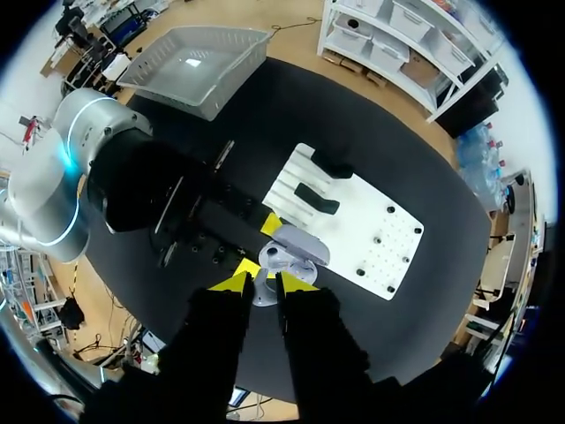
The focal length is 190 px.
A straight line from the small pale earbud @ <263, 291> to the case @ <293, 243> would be 0.045 metres long.
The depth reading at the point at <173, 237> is 0.141 metres.
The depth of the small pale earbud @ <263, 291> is 0.101 metres.
